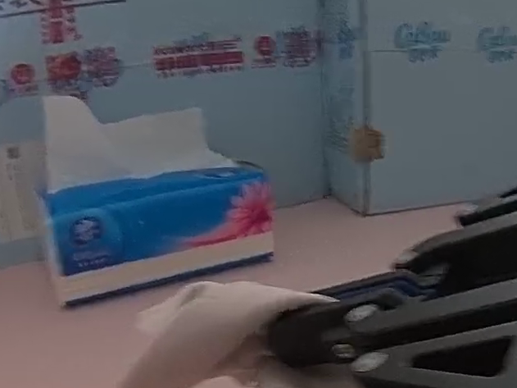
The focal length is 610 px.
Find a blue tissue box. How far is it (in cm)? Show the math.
Location: (115, 237)
Opposite edges: (46, 251), (272, 199)
Size in the image = √((272 − 46)² + (251 − 199)²) = 232 px
True size ≈ 15.9 cm
Distance = focal length × true size ÷ size in the image = 610 × 15.9 ÷ 232 = 41.8 cm
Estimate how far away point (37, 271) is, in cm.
46.0
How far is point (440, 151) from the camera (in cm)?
51.9
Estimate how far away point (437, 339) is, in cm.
12.9
